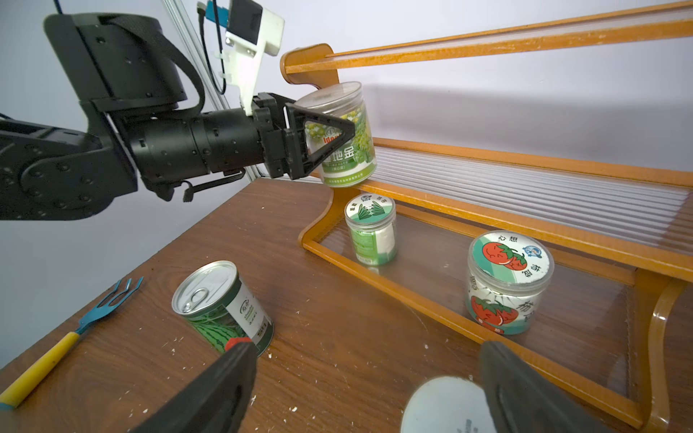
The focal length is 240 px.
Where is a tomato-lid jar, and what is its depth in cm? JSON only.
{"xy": [506, 285], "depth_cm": 25.2}
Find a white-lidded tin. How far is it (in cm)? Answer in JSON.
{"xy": [442, 405], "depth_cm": 18.7}
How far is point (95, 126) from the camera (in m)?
0.194
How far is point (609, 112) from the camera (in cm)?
36.9
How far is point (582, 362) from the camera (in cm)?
26.8
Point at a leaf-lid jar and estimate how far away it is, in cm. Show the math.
Pixel: (370, 232)
Edges: (349, 229), (395, 229)
Size in the image = 395 − 349 = 46 px
True size ≈ 7.3 cm
Distance from the camera = focal length × true size ÷ size in the image = 240 × 7.3 ÷ 46 = 38.1 cm
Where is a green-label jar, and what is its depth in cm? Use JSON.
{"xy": [358, 157], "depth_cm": 30.5}
